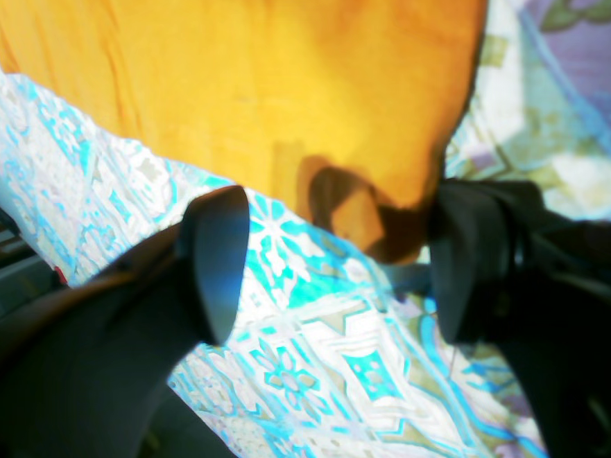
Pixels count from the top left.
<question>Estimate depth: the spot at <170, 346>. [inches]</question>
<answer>Roughly 3.4 inches from the viewpoint.</answer>
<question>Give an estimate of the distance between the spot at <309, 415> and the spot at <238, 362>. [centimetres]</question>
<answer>Approximately 7.8 centimetres.</answer>
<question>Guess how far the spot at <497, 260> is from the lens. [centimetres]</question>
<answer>Around 6.9 centimetres.</answer>
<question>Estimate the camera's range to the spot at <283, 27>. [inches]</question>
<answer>Depth: 5.0 inches.</answer>
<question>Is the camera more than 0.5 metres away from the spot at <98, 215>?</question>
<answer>no</answer>
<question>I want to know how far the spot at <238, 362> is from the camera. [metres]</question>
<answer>Looks like 0.314 metres.</answer>
